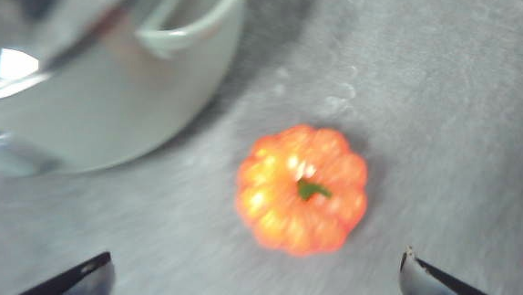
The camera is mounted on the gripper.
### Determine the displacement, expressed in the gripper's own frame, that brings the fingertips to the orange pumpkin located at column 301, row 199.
You'd move 25 mm to the right, 24 mm down and 107 mm forward.

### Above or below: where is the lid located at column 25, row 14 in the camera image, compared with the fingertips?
The lid located at column 25, row 14 appears above the fingertips in the camera image.

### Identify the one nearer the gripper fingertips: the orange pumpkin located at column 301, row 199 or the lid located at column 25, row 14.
The orange pumpkin is nearest.

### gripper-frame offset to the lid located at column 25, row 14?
In the end effector's own frame, reaching the lid located at column 25, row 14 takes a move of 189 mm to the left, 80 mm up and 249 mm forward.

